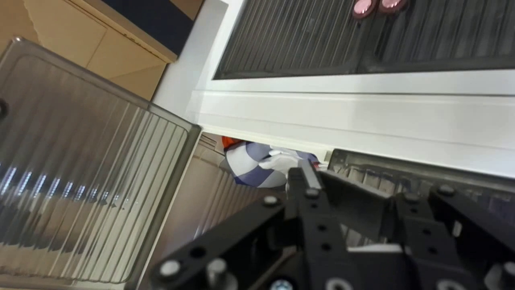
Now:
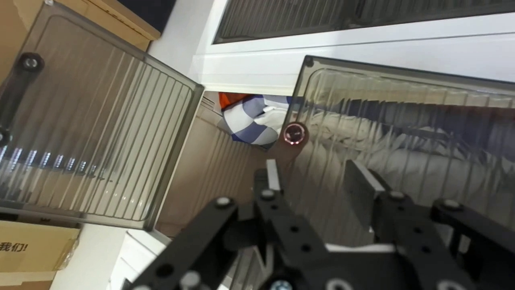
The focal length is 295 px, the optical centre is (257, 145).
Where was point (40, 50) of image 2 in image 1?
[4, 93]
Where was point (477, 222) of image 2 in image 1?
on the gripper
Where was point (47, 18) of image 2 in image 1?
[16, 58]
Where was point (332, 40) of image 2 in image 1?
[347, 86]
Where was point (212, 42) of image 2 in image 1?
[213, 78]
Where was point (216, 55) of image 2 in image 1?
[216, 93]
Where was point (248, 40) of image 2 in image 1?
[250, 78]
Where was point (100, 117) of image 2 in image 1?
[77, 165]
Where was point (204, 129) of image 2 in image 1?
[203, 171]
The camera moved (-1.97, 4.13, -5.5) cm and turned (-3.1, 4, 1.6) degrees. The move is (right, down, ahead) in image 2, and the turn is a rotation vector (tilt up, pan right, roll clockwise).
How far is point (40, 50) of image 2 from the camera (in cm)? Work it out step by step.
Same point in image 1: (4, 93)
Lens distortion: small
Corrected for the turn = (4, 93) rotated by (3.1, -4, -1.6) degrees = (-39, 80)
Parallax in x = -39 - 40 = -79 px
Pixels from centre = -39 - 257 = -296 px
Depth = (focal length × move right - pixels from centre × move ahead) / parallax = (295 × (-1.97) - (-296) × (-5.5)) / (-79) = (-581.15 - 1628) / (-79) = -2209.15 / (-79) = 28.0 cm
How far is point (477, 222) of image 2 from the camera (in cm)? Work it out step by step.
Same point in image 1: it moves with the camera, so can't triangulate
Estimated depth ≈ 10.7 cm
